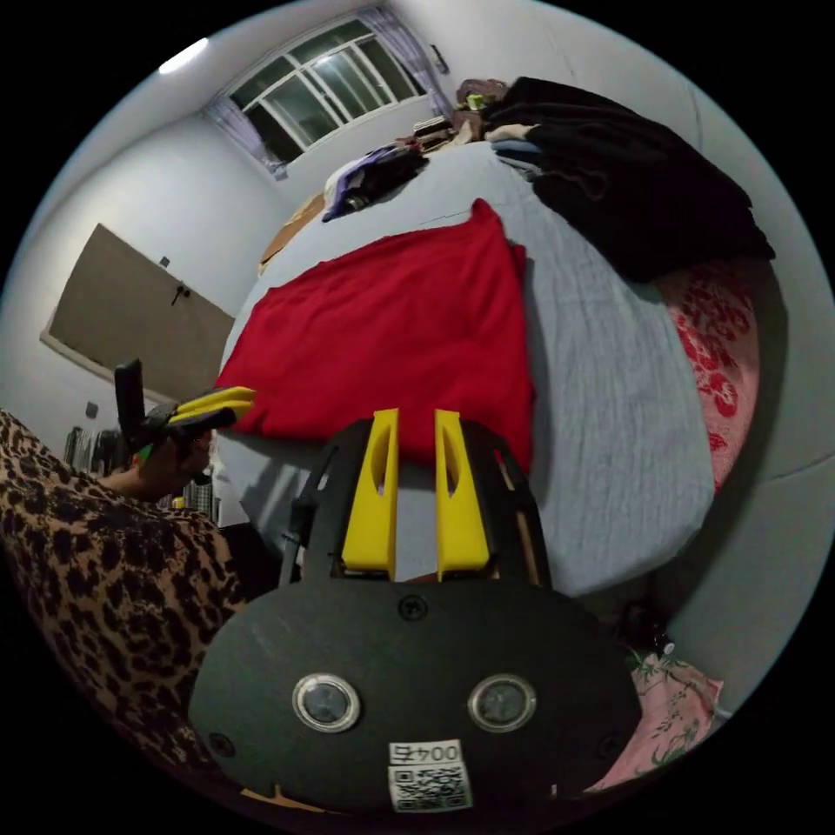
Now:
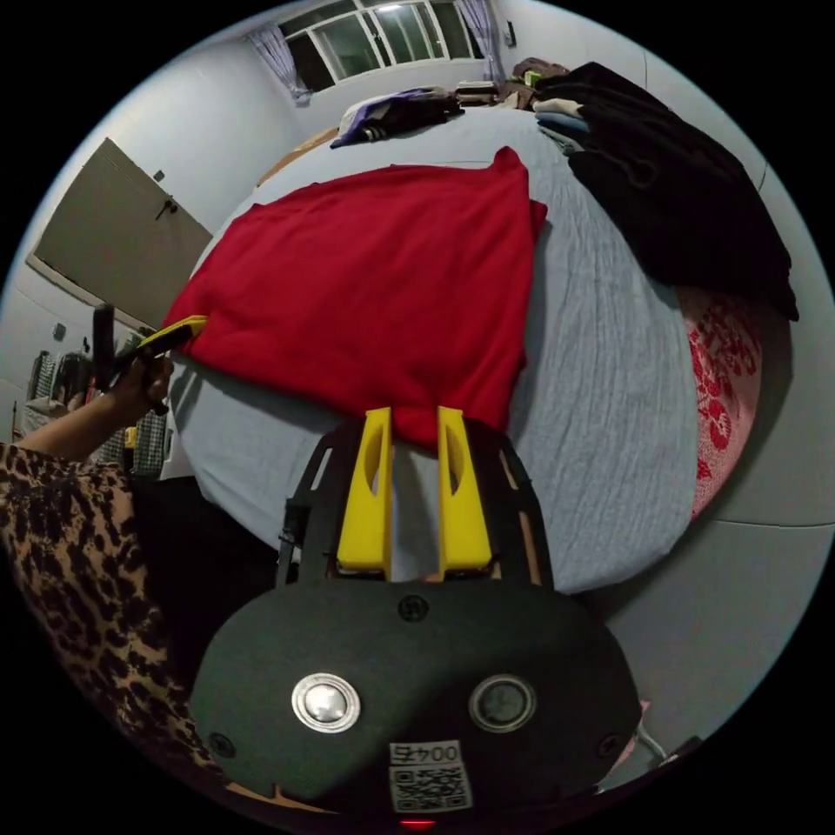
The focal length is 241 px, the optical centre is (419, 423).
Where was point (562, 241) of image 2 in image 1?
[545, 274]
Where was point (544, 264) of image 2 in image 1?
[535, 302]
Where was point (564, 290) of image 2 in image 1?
[556, 321]
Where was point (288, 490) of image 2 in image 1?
hidden
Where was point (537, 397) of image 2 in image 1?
[552, 420]
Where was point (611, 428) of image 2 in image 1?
[621, 429]
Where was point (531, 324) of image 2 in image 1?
[535, 359]
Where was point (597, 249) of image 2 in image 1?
[576, 272]
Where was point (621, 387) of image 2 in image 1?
[622, 392]
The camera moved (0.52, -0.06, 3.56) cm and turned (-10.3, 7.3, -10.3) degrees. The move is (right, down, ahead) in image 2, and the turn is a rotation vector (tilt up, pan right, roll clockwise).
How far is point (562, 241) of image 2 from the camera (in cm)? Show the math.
Same point in image 1: (545, 274)
Lens distortion: too large to triangulate
Depth by eye ≈ 17.3 cm
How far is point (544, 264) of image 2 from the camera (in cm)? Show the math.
Same point in image 1: (535, 302)
Lens distortion: too large to triangulate
Depth by eye ≈ 17.2 cm
